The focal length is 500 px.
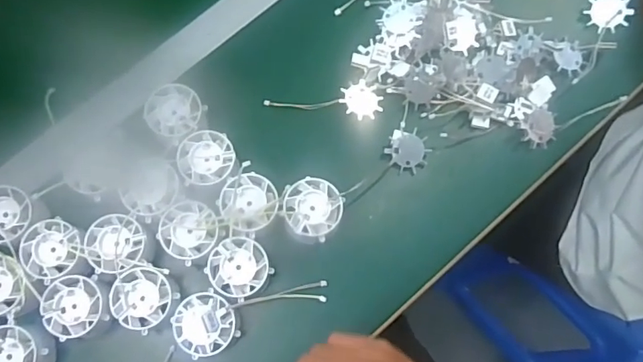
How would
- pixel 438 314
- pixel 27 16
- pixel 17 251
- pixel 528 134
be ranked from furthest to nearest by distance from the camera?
pixel 438 314
pixel 27 16
pixel 528 134
pixel 17 251

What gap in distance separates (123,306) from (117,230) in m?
0.064

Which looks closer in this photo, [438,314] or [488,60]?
[488,60]

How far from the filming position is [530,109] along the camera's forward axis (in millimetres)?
473

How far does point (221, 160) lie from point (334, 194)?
0.100 metres

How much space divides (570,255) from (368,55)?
38.8 centimetres

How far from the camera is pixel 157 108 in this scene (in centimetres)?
42.6

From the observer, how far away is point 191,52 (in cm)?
48.7

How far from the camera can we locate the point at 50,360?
387mm

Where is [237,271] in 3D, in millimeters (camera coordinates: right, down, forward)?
(-70, 75, 400)

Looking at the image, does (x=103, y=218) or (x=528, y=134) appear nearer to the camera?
(x=103, y=218)

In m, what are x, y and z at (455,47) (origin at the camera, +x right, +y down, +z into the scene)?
(0.127, -0.127, 0.496)

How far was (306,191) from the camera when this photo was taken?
1.373 feet

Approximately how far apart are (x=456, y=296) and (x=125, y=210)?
0.768 m

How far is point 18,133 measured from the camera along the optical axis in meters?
0.600

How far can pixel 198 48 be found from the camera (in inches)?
19.26

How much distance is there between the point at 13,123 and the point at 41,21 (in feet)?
0.419

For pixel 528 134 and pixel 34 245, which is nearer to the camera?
pixel 34 245

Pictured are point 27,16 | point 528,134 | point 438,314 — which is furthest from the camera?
point 438,314

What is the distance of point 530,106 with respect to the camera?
1.556ft

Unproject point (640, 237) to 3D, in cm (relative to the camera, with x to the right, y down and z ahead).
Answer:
(35.4, 6.4, 58.0)

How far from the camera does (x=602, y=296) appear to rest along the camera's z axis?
647 mm

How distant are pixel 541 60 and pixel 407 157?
16.3cm
